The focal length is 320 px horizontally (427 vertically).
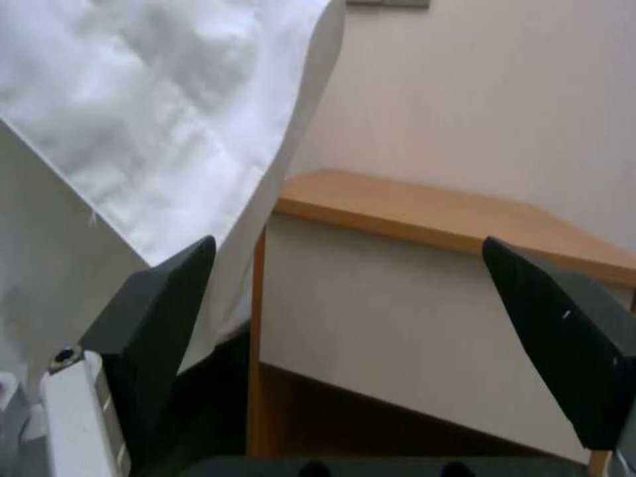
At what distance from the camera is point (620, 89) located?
0.523m

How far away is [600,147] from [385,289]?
1.579ft

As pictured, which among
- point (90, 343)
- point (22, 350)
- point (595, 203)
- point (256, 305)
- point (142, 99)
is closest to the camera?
point (90, 343)

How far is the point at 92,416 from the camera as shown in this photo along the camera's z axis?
2.37 inches

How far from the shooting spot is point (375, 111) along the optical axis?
630 mm

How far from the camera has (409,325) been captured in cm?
34.3

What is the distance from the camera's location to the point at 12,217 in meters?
0.133

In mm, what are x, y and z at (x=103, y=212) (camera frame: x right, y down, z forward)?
(-81, -7, 121)

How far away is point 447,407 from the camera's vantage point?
1.147 ft

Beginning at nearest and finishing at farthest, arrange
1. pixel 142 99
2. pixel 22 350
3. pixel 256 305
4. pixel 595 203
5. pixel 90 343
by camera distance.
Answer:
pixel 90 343 < pixel 142 99 < pixel 22 350 < pixel 256 305 < pixel 595 203

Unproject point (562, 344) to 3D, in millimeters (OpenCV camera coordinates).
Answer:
(63, 20, 82)

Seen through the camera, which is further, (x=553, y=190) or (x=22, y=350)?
(x=553, y=190)

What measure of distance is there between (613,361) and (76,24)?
0.169m

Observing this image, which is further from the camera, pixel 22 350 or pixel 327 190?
pixel 327 190

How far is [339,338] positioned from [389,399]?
0.253 ft

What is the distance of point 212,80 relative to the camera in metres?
0.136

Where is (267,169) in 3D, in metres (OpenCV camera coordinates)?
(-0.021, -0.021, 0.135)

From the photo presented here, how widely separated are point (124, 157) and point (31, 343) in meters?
0.091

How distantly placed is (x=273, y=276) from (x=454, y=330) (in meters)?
0.201

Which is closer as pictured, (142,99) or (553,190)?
(142,99)

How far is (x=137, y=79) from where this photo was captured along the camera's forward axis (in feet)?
0.404

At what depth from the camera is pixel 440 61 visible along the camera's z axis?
23.11 inches

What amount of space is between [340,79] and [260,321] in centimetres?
41.1
